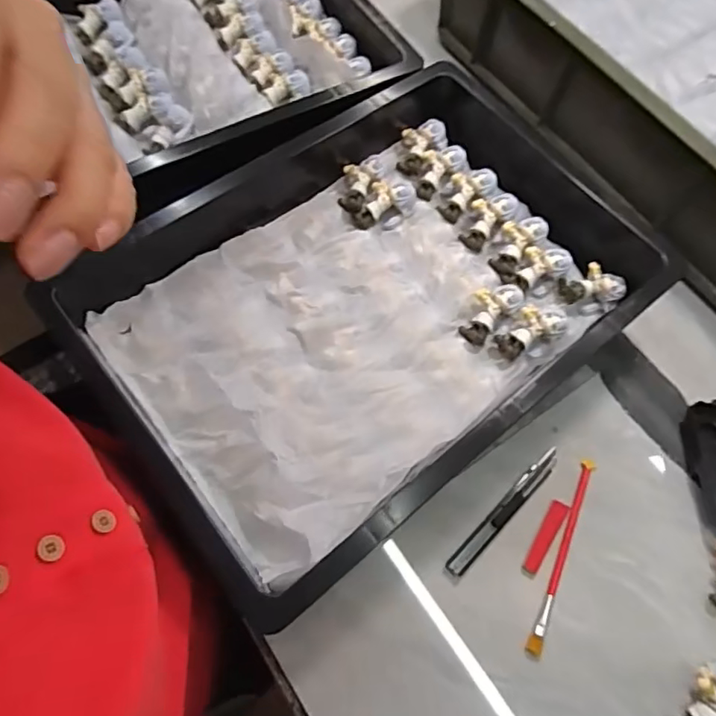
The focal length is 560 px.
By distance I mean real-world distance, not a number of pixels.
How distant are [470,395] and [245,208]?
0.284 metres

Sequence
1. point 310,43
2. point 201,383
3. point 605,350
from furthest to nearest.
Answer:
1. point 310,43
2. point 605,350
3. point 201,383

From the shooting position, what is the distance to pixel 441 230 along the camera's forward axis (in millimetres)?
543

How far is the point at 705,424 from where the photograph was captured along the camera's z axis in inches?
19.61

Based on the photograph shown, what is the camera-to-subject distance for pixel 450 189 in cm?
56.1

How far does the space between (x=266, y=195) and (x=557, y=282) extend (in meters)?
0.290

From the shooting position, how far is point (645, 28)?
70.2cm

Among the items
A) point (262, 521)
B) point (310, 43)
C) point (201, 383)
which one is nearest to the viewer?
point (262, 521)

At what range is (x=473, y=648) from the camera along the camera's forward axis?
0.420 meters

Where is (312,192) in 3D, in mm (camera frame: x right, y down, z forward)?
(-46, -169, 566)

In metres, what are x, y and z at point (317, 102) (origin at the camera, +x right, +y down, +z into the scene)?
(-0.039, -0.245, 0.533)

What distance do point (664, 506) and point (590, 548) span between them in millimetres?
76

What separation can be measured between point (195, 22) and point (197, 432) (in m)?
0.497

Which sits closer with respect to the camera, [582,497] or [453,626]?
[453,626]

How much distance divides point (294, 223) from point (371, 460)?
0.819 feet

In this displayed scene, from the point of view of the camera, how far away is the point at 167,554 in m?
0.398

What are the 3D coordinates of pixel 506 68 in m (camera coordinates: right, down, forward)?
(0.181, -0.352, 0.678)

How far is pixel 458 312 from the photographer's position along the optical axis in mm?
509

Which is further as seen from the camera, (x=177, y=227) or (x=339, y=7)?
(x=339, y=7)

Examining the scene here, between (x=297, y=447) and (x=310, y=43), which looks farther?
(x=310, y=43)

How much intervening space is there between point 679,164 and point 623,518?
33.1 centimetres

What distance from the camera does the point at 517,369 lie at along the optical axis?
476 mm

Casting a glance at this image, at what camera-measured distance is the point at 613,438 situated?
49.6cm
